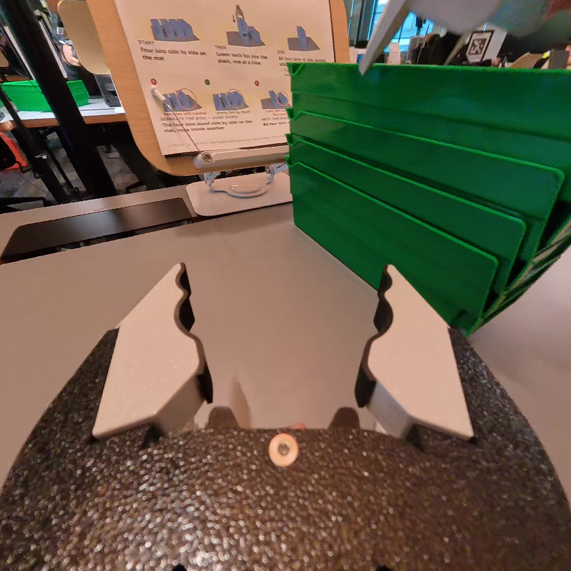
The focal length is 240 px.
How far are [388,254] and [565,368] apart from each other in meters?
0.183

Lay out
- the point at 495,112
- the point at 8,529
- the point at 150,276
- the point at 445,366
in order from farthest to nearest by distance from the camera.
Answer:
the point at 150,276 → the point at 495,112 → the point at 445,366 → the point at 8,529

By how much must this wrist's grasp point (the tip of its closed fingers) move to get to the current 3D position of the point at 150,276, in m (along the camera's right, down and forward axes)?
(-0.168, 0.003, 0.147)

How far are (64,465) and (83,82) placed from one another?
1.938m

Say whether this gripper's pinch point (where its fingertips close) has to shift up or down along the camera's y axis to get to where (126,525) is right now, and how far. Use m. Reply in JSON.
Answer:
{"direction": "down", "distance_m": 0.055}

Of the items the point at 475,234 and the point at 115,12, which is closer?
the point at 475,234

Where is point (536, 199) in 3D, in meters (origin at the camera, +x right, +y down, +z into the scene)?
(0.142, -0.048, 0.135)

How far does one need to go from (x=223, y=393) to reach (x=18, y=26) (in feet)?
2.405

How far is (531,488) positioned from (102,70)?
174.3 centimetres

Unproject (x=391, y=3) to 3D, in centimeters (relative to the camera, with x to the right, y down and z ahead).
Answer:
(6.7, -17.9, 15.2)

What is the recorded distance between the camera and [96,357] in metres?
0.074

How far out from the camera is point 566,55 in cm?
269.4

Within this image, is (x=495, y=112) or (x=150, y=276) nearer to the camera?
(x=495, y=112)

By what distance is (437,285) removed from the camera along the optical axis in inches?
8.18

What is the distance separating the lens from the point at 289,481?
45 mm

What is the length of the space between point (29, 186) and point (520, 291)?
3.432 metres

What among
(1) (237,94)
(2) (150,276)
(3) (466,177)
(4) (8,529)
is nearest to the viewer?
(4) (8,529)

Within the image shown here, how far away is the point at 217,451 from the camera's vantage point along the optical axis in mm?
50

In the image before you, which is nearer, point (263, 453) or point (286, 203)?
point (263, 453)

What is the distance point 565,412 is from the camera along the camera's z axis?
0.187 m

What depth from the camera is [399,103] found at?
0.181 meters

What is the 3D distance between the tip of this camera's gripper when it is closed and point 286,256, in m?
0.184

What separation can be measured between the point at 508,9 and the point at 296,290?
0.285 metres

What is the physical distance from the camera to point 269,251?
34.3 cm

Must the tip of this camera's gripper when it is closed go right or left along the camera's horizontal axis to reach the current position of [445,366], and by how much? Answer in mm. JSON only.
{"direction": "right", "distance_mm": 48}

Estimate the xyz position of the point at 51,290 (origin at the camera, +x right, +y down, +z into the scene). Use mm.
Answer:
(-273, 6, 278)

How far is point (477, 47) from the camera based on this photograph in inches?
122.05
